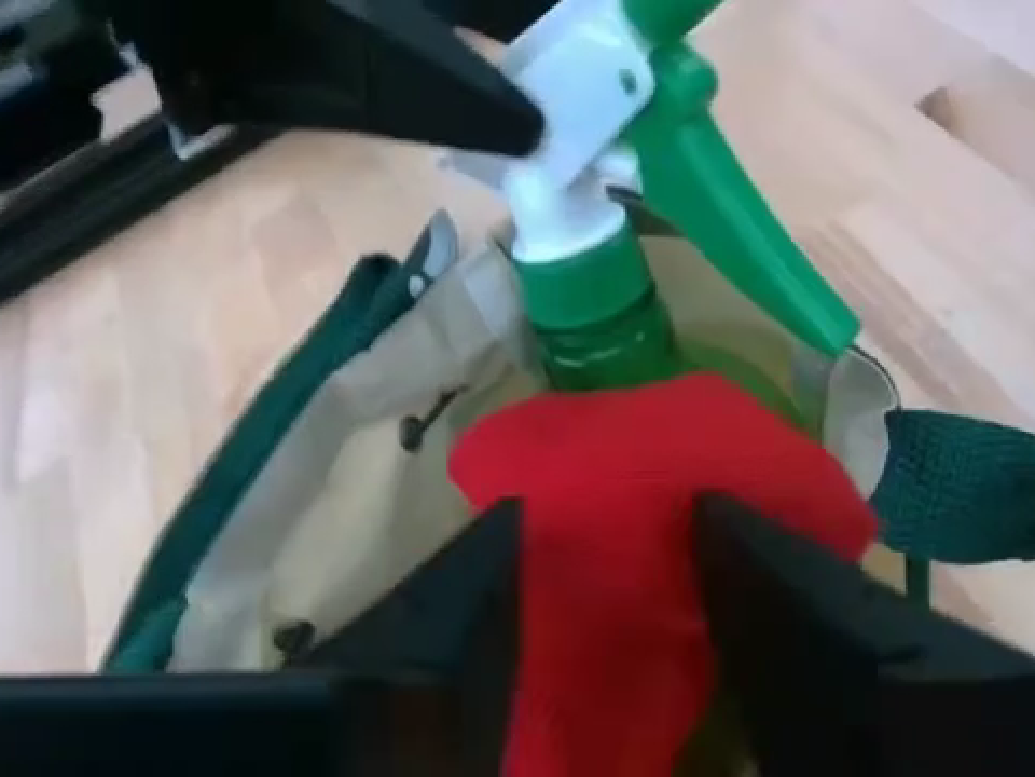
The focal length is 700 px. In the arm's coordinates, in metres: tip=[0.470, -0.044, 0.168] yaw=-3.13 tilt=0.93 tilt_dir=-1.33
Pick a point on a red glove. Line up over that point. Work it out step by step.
Red glove: pixel (652, 467)
Where the gripper would land: (603, 517)
Error right in the image: about 0.009 m
Error up in the image: about 0.006 m
Image right, in the arm's axes = (cos(yaw), sin(yaw)) = (cos(-3.13), sin(-3.13)) = (-1.000, -0.012)
Image up, in the arm's axes = (-sin(yaw), cos(yaw)) = (0.012, -1.000)
Move = error right * image right + error up * image up = 0.009 * (-1.000, -0.012) + 0.006 * (0.012, -1.000) = (-0.009, -0.006) m
New position = tip + move = (0.470, -0.044) + (-0.009, -0.006) = (0.461, -0.050) m
Distance to move = sqrt((-0.009)^2 + (-0.006)^2) = 0.011 m
Lined up before the move (within 0.02 m)? 0.011 < 0.02, so yes
